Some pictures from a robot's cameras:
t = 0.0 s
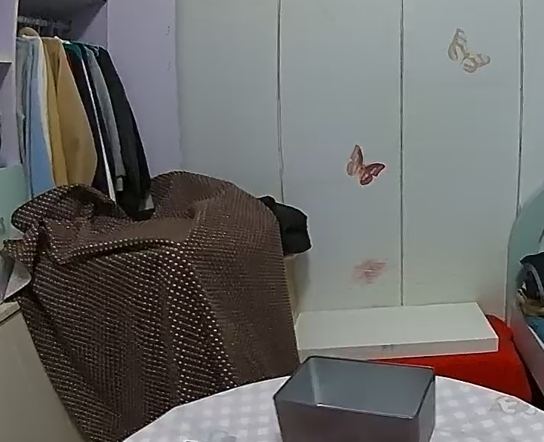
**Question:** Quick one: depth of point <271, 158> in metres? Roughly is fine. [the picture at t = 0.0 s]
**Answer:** 1.57 meters

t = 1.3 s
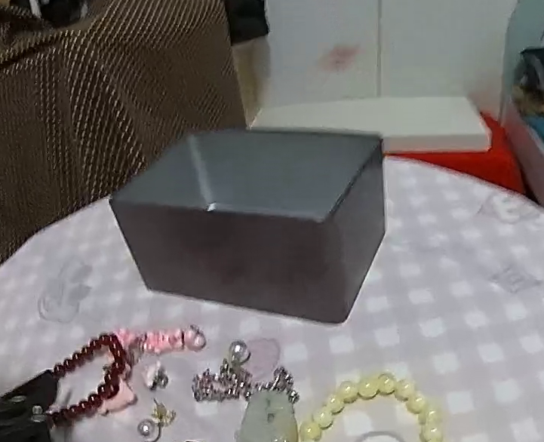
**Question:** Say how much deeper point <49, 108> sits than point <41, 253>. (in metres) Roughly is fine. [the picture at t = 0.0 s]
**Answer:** 0.15 meters

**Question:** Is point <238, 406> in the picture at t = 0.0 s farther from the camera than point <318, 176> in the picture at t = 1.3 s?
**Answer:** yes

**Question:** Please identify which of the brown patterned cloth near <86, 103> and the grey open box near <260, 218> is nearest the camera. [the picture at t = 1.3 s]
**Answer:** the grey open box

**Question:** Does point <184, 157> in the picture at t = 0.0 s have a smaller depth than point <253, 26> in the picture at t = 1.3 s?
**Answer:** no

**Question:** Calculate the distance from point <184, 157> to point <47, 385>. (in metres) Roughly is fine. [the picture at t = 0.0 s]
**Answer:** 0.89 meters

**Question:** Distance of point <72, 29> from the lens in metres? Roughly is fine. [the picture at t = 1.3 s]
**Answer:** 0.64 meters

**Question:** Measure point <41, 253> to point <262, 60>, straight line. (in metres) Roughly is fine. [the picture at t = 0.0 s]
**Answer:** 0.93 meters

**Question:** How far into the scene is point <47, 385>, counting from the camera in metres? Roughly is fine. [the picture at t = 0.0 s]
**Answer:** 0.99 meters

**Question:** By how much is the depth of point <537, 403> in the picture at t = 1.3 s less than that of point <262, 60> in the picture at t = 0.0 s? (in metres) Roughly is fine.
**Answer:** 1.34 meters

